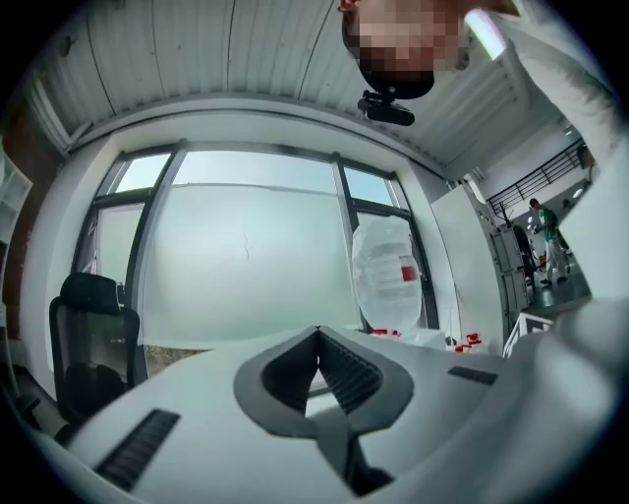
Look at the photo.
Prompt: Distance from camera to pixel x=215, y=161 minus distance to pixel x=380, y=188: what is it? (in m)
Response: approximately -0.58 m

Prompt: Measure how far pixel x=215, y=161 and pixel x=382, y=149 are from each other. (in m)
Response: approximately 1.76 m

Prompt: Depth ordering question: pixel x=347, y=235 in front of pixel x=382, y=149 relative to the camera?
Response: yes

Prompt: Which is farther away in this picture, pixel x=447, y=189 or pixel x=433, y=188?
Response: pixel x=447, y=189

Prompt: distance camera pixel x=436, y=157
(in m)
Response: approximately 1.69 m

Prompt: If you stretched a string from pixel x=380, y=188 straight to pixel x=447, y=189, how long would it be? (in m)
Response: approximately 1.32 m

